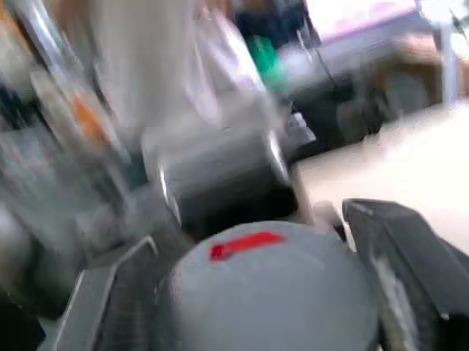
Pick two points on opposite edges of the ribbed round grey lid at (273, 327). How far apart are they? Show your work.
Actual size ≈ 4.1 cm
Opposite edges: (156, 327), (377, 327)
Apparent size = 377 − 156 = 221 px
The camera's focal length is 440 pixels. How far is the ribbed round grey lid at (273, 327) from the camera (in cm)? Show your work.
Depth = focal length × actual size / apparent size = 440 × 4.1 / 221 = 8.2 cm
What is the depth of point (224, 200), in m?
0.132
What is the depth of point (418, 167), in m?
0.531
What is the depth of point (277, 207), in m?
0.135
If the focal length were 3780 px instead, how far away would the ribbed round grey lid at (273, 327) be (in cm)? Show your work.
Depth = focal length × actual size / apparent size = 3780 × 4.1 / 221 = 70.1 cm
